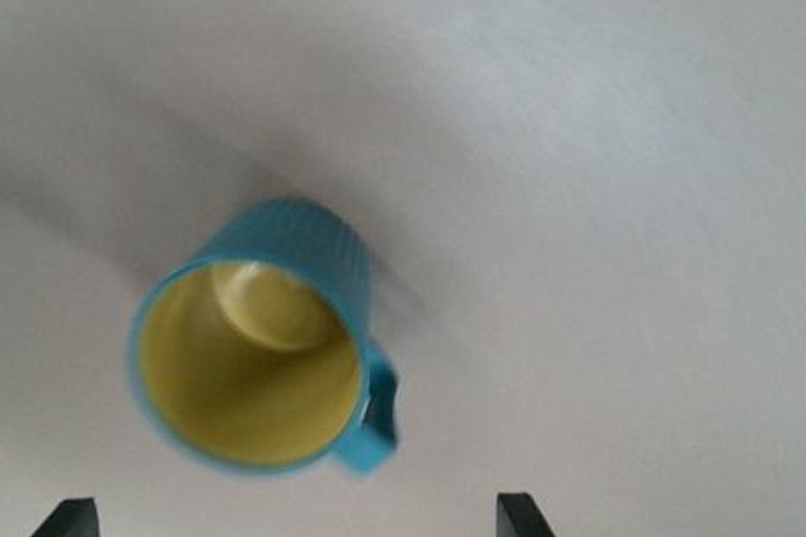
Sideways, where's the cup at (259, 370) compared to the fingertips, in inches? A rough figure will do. 1 to the left
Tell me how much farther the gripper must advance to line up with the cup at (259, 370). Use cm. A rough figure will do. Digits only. 14
